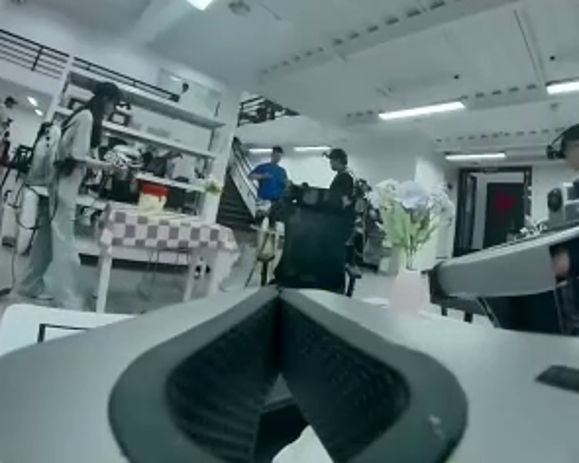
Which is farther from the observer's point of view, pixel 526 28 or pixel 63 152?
pixel 526 28

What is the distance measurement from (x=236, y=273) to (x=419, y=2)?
3.499 meters

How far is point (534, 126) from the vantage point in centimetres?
407.1

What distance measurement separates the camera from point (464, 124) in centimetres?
455.7

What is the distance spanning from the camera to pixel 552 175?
4.540m

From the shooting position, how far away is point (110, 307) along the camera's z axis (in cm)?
216.0

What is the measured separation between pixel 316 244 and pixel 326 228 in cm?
13.4

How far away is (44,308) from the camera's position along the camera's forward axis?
1.174 feet

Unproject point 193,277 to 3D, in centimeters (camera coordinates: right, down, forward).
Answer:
(-81.1, 41.5, 256.8)

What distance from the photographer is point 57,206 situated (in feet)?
5.154

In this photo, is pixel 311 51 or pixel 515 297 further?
pixel 311 51

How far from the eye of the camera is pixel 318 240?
2.201 m

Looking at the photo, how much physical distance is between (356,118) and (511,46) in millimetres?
2601

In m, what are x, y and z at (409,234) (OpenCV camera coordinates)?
(0.230, 0.013, 0.567)

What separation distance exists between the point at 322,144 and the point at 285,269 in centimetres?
322.1

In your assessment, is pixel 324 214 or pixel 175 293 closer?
pixel 324 214

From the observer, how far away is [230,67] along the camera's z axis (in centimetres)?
384.4

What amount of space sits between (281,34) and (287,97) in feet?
4.448

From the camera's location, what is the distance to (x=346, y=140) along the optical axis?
5195 mm

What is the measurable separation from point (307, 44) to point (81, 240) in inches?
131.96

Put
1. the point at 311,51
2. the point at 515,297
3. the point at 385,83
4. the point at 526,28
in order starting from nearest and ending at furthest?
the point at 515,297 < the point at 526,28 < the point at 311,51 < the point at 385,83

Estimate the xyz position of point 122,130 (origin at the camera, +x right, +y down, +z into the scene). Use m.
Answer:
(-1.696, -0.929, 2.626)

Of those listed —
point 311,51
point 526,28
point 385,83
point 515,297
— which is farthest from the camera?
point 385,83
